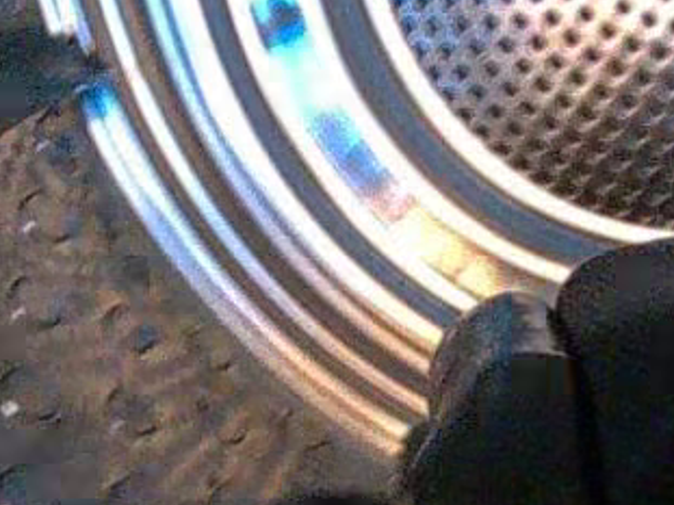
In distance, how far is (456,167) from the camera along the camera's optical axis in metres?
0.45

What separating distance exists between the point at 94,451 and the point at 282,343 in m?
0.11

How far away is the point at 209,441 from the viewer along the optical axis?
0.41 meters

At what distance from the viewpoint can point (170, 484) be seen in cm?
39.2

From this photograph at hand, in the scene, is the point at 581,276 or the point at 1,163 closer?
the point at 581,276

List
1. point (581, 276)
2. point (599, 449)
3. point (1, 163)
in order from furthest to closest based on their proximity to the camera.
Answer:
point (1, 163)
point (581, 276)
point (599, 449)

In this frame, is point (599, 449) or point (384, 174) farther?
point (384, 174)

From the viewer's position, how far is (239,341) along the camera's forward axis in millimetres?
445

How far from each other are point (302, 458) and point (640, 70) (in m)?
0.25

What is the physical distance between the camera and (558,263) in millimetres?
437

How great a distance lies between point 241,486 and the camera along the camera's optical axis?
1.314 ft

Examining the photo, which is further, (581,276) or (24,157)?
(24,157)

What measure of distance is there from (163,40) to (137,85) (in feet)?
0.08

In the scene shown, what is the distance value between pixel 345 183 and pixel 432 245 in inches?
2.16

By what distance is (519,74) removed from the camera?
0.44 m

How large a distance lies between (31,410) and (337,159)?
18.9 cm

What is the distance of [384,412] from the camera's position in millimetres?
438

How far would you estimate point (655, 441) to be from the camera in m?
0.06

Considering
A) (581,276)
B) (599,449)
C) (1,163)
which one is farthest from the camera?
(1,163)

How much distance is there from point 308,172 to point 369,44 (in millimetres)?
71

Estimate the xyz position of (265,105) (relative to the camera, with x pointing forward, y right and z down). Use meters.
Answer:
(0.460, -0.034, -0.073)

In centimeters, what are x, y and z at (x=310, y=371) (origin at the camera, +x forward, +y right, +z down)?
(44.6, -1.2, 6.1)

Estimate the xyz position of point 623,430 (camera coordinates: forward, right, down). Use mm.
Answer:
(65, 22, 14)
